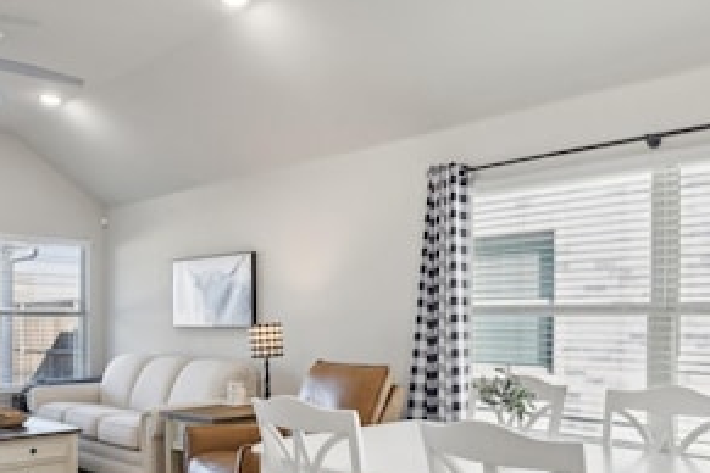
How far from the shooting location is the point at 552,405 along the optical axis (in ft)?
9.73

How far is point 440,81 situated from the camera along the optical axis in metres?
4.12

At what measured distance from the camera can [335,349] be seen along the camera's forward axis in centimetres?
502

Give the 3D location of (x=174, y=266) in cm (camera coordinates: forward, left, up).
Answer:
(654, 168, -31)

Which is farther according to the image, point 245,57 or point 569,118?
point 245,57

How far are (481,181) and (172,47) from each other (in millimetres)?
2230

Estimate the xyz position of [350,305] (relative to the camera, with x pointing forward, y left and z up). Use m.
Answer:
(4.94, 0.04, -0.51)

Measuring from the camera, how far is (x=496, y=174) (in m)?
4.14

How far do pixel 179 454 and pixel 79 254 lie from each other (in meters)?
3.50

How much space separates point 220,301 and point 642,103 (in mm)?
3722

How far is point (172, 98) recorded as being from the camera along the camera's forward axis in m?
5.39

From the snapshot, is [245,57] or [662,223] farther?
[245,57]

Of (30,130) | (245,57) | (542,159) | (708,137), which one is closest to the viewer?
(708,137)

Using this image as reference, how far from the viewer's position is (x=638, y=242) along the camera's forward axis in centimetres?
360

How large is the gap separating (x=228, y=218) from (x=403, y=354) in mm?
2281

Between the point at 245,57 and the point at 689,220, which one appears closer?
the point at 689,220

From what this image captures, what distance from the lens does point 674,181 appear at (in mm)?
3474

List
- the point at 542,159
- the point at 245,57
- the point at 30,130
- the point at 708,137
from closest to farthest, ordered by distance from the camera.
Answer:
1. the point at 708,137
2. the point at 542,159
3. the point at 245,57
4. the point at 30,130

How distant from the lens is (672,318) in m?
3.42

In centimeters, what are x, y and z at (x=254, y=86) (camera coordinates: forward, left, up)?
(486, 67, 97)

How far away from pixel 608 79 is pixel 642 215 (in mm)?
703

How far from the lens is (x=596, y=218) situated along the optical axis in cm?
377

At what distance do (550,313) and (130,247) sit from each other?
4.74 metres
